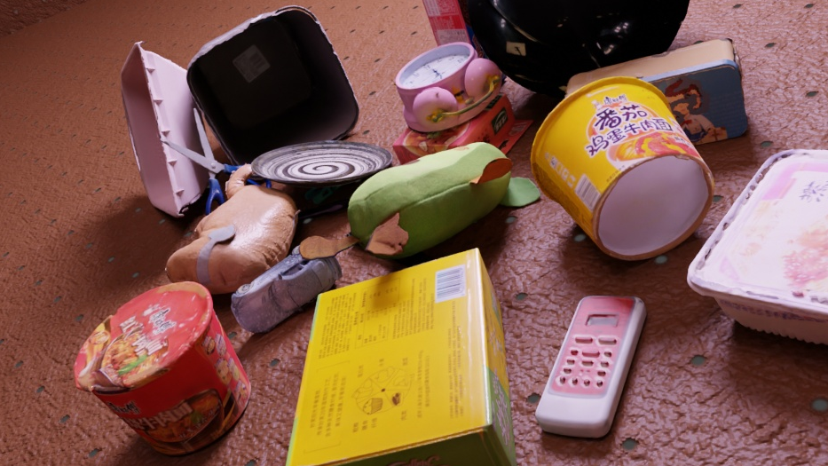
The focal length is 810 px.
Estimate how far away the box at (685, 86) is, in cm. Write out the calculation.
Endpoints: (567, 95), (737, 58)
True size: about 17.6 cm
Size in the image = sqrt((737 - 567)^2 + (95 - 58)^2) = 174 px
Distance = focal length * true size / size in the image = 810 * 17.6 / 174 = 81.9 cm
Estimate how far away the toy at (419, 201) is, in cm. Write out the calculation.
Endpoints: (300, 253), (511, 160)
True size: about 22.7 cm
Size in the image = sqrt((511 - 300)^2 + (253 - 160)^2) = 231 px
Distance = focal length * true size / size in the image = 810 * 22.7 / 231 = 79.6 cm
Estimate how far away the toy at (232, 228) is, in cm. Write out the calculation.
Endpoints: (251, 166), (168, 279)
True size: about 16.6 cm
Size in the image = sqrt((251 - 168)^2 + (279 - 166)^2) = 140 px
Distance = focal length * true size / size in the image = 810 * 16.6 / 140 = 96.0 cm
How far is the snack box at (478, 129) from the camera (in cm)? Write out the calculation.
Endpoints: (400, 163), (526, 119)
True size: about 16.0 cm
Size in the image = sqrt((526 - 400)^2 + (163 - 119)^2) = 133 px
Distance = focal length * true size / size in the image = 810 * 16.0 / 133 = 97.4 cm
